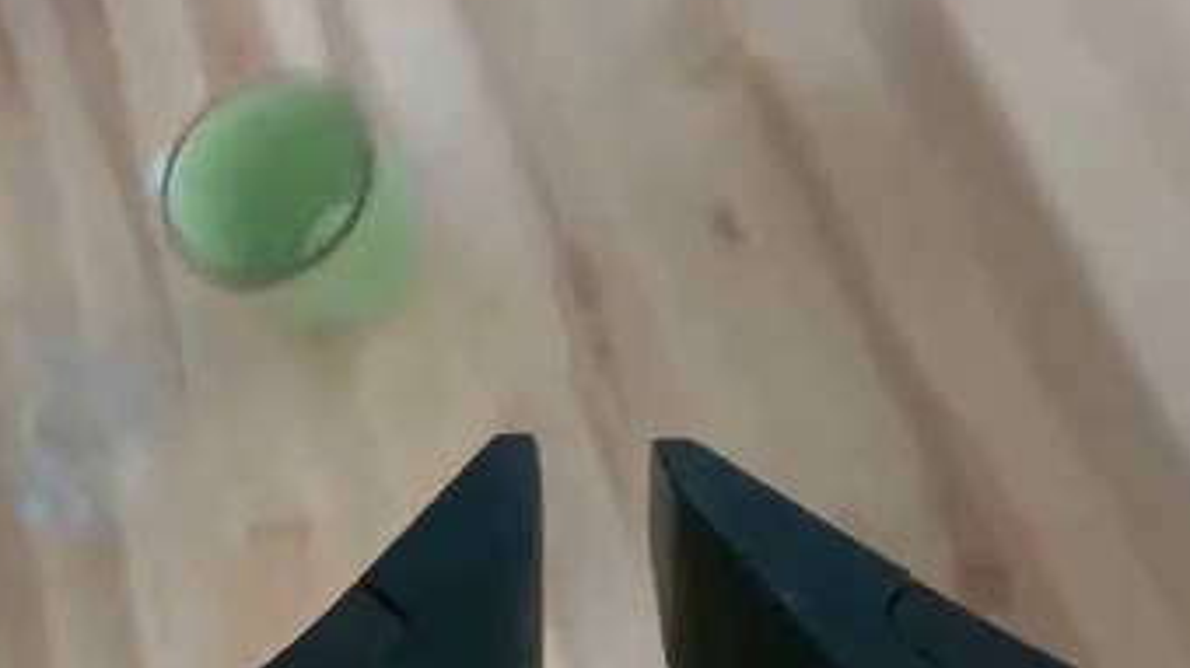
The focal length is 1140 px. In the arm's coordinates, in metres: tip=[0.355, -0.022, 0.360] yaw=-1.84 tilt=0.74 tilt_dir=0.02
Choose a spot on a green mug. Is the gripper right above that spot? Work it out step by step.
Green mug: at (278, 190)
Going straight down, the gripper lands at: (773, 645)
Error right in the picture ≈ -0.183 m
Error up in the picture ≈ 0.178 m
Picture right, in the arm's axes = (cos(yaw), sin(yaw)) = (cos(-1.84), sin(-1.84)) = (-0.266, -0.964)
Picture up, in the arm's axes = (-sin(yaw), cos(yaw)) = (0.964, -0.266)
Move = error right × picture right + error up × picture up = -0.183 × (-0.266, -0.964) + 0.178 × (0.964, -0.266) = (0.220, 0.129) m
Goal = tip + move = (0.355, -0.022) + (0.220, 0.129) = (0.575, 0.107) m
Distance to move = √(0.220² + 0.129²) = 0.255 m
Lined up (within 0.02 m)? 0.255 ≥ 0.02, so no
